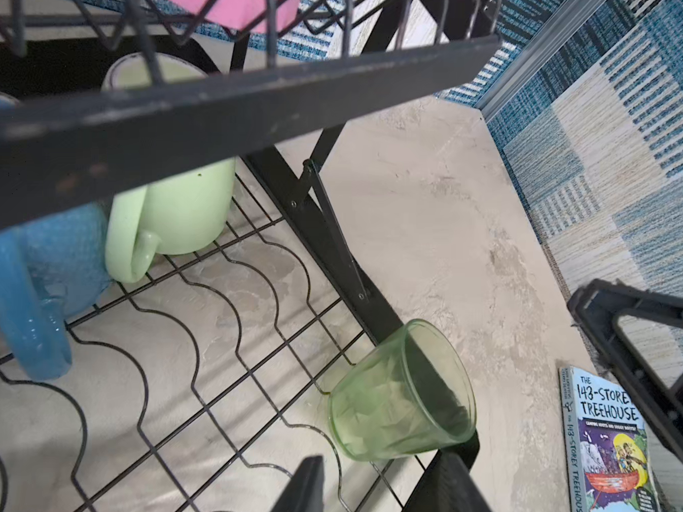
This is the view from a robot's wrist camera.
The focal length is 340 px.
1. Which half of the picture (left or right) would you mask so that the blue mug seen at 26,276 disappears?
left
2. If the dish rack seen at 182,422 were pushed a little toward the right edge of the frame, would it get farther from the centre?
no
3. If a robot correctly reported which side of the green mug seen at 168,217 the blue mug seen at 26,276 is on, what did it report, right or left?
left
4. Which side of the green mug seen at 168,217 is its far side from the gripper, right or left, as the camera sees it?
left
